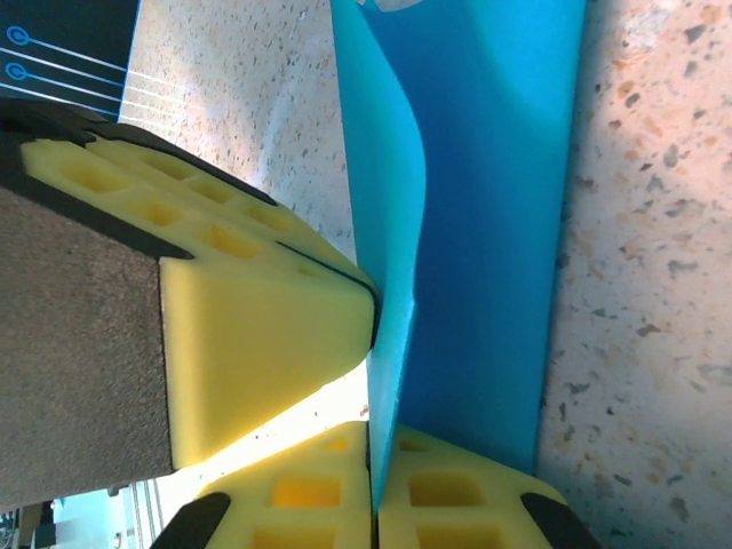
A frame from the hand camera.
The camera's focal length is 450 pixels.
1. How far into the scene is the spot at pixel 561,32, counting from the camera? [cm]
7.3 cm.
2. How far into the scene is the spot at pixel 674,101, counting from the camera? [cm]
6.4 cm.
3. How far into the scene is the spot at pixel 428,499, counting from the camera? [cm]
7.0 cm.
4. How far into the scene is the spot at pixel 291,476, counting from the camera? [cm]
6.9 cm.
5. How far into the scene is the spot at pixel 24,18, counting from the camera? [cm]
44.2 cm.
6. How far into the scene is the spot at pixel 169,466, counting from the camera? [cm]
6.9 cm.
